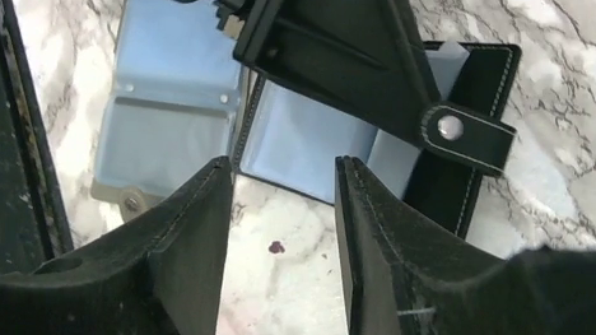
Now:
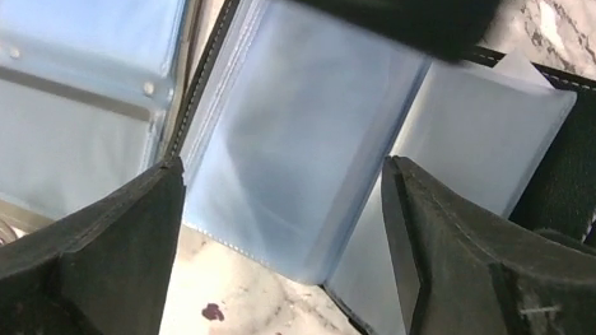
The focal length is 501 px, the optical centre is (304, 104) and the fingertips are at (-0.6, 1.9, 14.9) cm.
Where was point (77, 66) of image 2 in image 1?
[174, 90]
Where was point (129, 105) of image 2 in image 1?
[211, 109]
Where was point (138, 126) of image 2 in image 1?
[219, 122]
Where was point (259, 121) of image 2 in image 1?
[299, 106]
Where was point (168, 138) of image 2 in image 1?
[239, 130]
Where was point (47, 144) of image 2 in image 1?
[157, 143]
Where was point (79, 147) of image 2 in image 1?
[179, 142]
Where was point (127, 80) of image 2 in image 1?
[209, 95]
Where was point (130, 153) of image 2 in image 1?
[214, 140]
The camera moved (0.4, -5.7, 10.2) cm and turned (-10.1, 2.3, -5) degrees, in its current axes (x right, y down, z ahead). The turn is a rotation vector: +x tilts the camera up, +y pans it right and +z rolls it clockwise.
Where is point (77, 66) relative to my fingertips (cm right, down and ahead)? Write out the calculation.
Same point in image 1: (174, 90)
Lens distortion: small
Without the rotation = (174, 90) rotated by (10.1, -2.3, 5) degrees = (155, -13)
Shift in y = -13 - 66 = -79 px
Pixels from centre = -13 - 104 = -117 px
Depth = (focal length * move down - pixels from centre * move ahead) / shift = (501 * (-5.7) - (-117) * 10.2) / (-79) = (-2855.7 - (-1193.4)) / (-79) = -1662.3 / (-79) = 21.0 cm
Right of the camera = (x - centre x) * depth / focal length = (77 - 304) * 21.0 / 501 = -9.5 cm
Down from the camera = (y - centre y) * depth / focal length = (66 - 104) * 21.0 / 501 = -1.6 cm
From the fingertips = (right, down, depth) - fingertips = (-9.5, -1.6, 21.0) - (-0.6, 1.9, 14.9) = (-8.9, -3.5, 6.1) cm
If I closed now, would that point be between the fingertips? no
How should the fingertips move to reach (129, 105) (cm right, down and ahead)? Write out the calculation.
Same point in image 1: (211, 109)
Lens distortion: small
Without the rotation = (211, 109) rotated by (10.1, -2.3, 5) degrees = (192, 10)
Shift in y = 10 - 105 = -95 px
Pixels from centre = 10 - 104 = -94 px
Depth = (focal length * move down - pixels from centre * move ahead) / shift = (501 * (-5.7) - (-94) * 10.2) / (-95) = (-2855.7 - (-958.8)) / (-95) = -1896.9 / (-95) = 20.0 cm
Right of the camera = (x - centre x) * depth / focal length = (129 - 304) * 20.0 / 501 = -7.0 cm
Down from the camera = (y - centre y) * depth / focal length = (105 - 104) * 20.0 / 501 = 0.0 cm
From the fingertips = (right, down, depth) - fingertips = (-7.0, 0.0, 20.0) - (-0.6, 1.9, 14.9) = (-6.4, -1.9, 5.1) cm
If I closed now, would that point be between the fingertips? no
